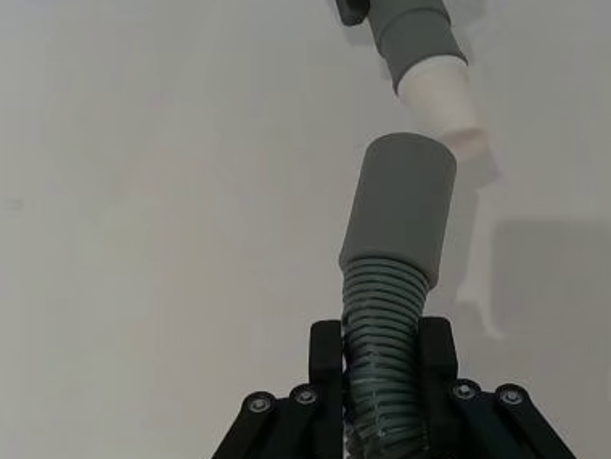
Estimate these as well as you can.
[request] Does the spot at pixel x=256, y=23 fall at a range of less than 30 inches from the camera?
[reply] Yes.
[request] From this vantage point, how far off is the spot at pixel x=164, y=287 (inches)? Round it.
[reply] Roughly 10 inches.
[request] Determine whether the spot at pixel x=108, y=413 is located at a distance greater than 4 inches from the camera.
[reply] Yes.
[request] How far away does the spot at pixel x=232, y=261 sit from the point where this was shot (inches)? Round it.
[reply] Roughly 10 inches.
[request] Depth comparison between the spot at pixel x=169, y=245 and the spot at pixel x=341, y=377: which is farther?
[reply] The spot at pixel x=169, y=245.
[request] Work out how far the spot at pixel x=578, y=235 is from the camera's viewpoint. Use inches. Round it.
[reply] Roughly 10 inches.
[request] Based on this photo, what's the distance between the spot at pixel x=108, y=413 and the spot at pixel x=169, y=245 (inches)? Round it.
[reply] Roughly 3 inches.
